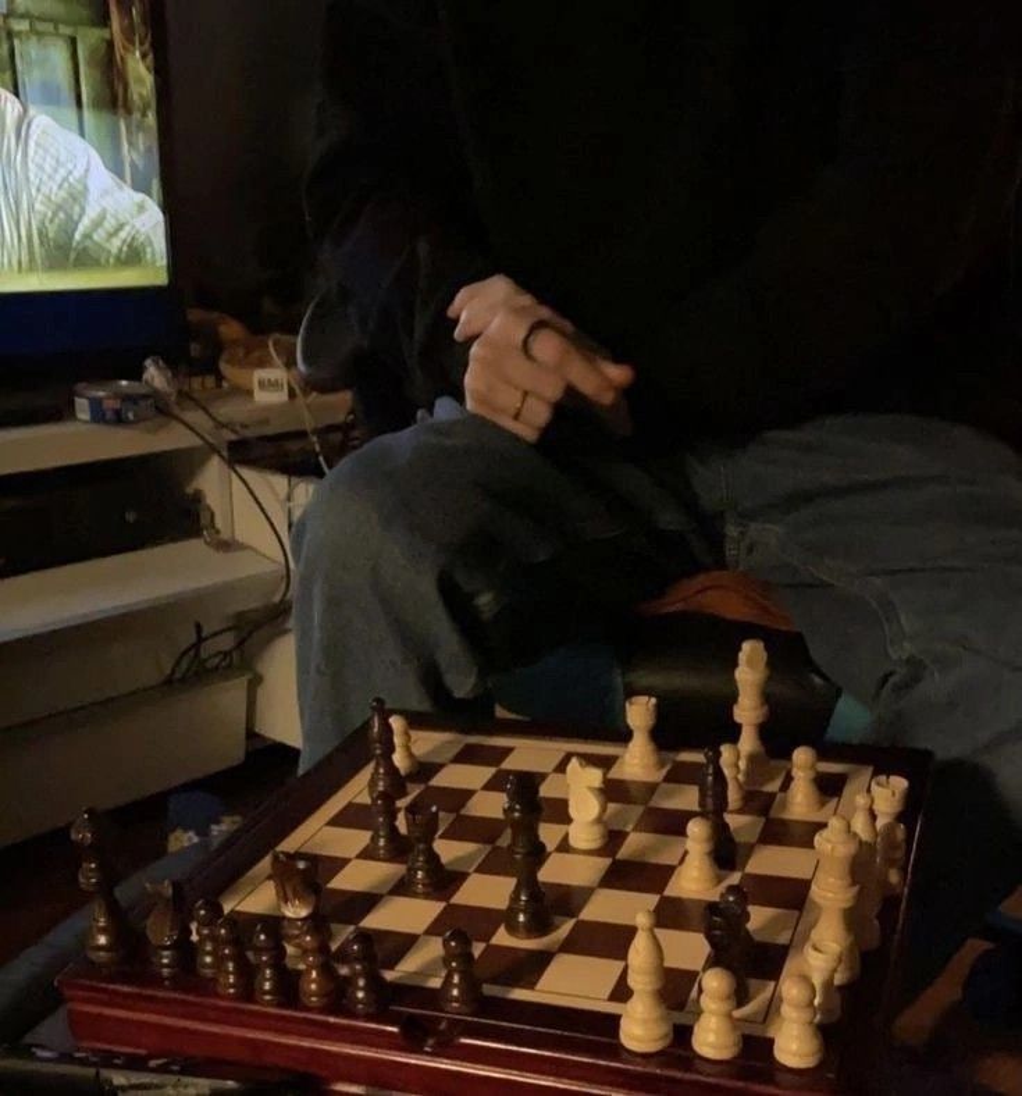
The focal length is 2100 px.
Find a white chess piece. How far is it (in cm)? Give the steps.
Location: (836, 895)
Endpoints: (833, 815), (840, 985)
Apparent span = √((840 - 833)² + (985 - 815)²) = 170 px
Actual span ≈ 7.3 cm
Depth = focal length · actual span / apparent span = 2100 · 7.3 / 170 = 90.2 cm
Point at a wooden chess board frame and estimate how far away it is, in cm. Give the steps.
Location: (505, 1022)
Endpoints: (60, 981), (894, 988)
Apparent span = √((894 - 60)² + (988 - 981)²) = 834 px
Actual span ≈ 34.5 cm
Depth = focal length · actual span / apparent span = 2100 · 34.5 / 834 = 86.9 cm
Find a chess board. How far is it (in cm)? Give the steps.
Location: (516, 972)
Endpoints: (64, 986), (898, 903)
Apparent span = √((898 - 64)² + (986 - 903)²) = 838 px
Actual span ≈ 37.9 cm
Depth = focal length · actual span / apparent span = 2100 · 37.9 / 838 = 95.0 cm
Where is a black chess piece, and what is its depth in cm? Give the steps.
Location: (526, 860)
Endpoints: (522, 772), (530, 939)
Apparent span = √((530 - 522)² + (939 - 772)²) = 167 px
Actual span ≈ 7.5 cm
Depth = focal length · actual span / apparent span = 2100 · 7.5 / 167 = 94.3 cm
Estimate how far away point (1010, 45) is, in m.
1.227
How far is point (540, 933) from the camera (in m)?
0.931
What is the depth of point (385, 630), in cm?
120.0
